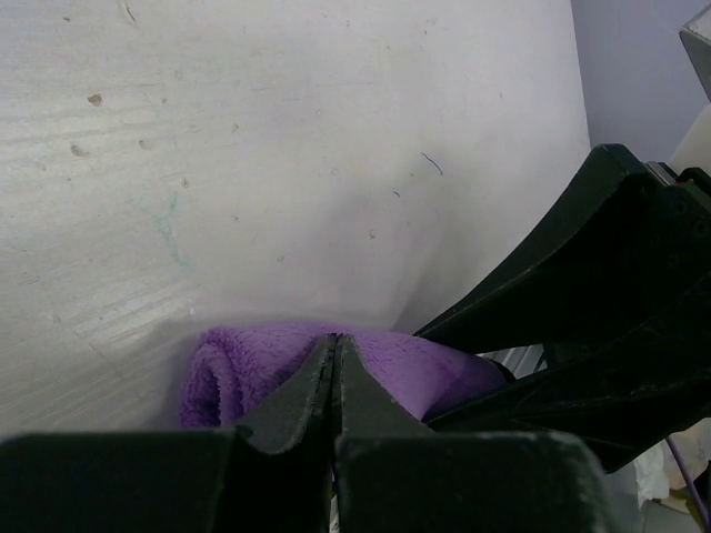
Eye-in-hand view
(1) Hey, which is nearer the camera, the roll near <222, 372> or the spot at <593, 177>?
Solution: It looks like the roll near <222, 372> is nearer.
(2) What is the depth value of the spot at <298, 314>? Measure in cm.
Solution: Somewhere near 16.8 centimeters.
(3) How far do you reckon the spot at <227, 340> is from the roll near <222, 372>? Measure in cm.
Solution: I'd say 1.0 centimeters.
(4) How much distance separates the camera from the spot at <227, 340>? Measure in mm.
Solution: Somewhere near 130 millimeters.
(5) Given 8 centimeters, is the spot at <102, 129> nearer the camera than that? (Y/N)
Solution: N
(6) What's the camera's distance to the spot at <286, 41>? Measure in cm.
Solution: It's 17.0 centimeters away.
